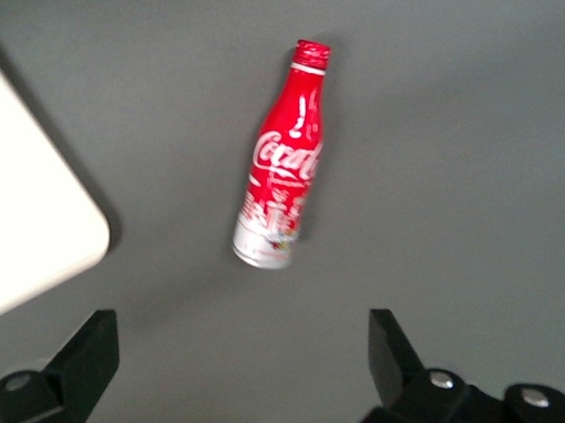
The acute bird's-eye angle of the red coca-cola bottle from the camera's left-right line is 76°.
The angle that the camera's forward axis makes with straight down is 24°.
